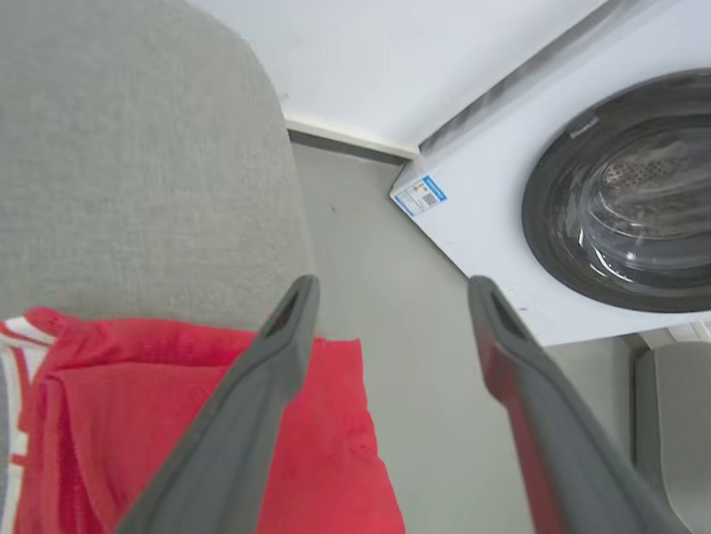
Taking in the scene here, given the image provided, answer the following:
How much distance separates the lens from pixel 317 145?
743mm

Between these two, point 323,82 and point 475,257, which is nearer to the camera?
point 323,82

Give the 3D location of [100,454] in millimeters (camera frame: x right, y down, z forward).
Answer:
(-99, 73, 153)

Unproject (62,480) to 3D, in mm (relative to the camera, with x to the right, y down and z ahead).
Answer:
(-111, 81, 149)

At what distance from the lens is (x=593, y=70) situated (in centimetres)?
46.4

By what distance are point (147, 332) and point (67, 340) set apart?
3.1 centimetres

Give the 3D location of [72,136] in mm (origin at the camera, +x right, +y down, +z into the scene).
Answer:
(-157, -73, 219)

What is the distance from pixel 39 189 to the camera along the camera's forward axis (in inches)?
7.86

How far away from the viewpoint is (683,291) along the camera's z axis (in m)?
0.625

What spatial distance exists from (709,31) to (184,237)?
1.943 ft

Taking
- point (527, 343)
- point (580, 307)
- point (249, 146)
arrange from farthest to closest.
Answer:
point (580, 307) > point (249, 146) > point (527, 343)

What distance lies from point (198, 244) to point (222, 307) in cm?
4.2

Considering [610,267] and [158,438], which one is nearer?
[158,438]

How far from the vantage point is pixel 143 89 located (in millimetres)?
260

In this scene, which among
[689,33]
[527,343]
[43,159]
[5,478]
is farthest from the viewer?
[689,33]

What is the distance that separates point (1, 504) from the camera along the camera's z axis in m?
0.154

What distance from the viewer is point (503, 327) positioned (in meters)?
0.083

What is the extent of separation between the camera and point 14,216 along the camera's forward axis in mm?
189

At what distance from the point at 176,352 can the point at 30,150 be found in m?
0.131

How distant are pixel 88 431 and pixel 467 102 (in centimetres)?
77.9

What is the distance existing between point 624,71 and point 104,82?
1.825ft

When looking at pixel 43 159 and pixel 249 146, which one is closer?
pixel 43 159

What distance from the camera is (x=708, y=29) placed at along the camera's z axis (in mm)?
385
